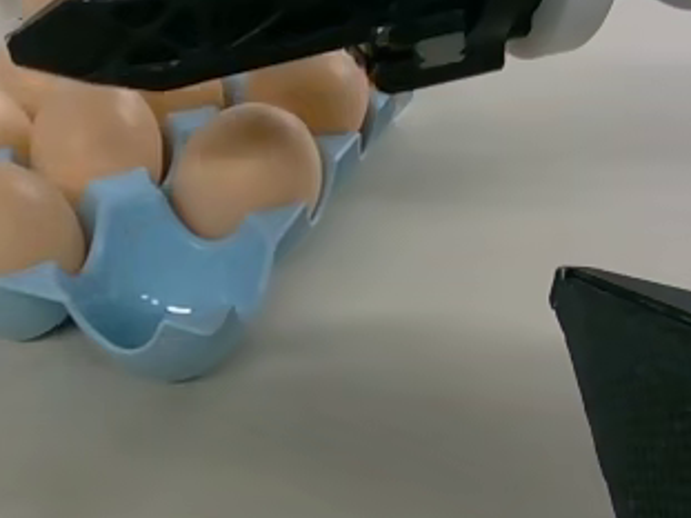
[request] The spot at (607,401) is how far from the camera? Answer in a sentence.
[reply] I'd say 3.8 inches.
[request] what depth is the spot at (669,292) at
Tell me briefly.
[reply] Somewhere near 3.6 inches.
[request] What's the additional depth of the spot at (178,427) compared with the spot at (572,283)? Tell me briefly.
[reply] Roughly 3.8 inches.
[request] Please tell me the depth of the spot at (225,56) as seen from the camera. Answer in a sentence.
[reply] It's about 6.6 inches away.
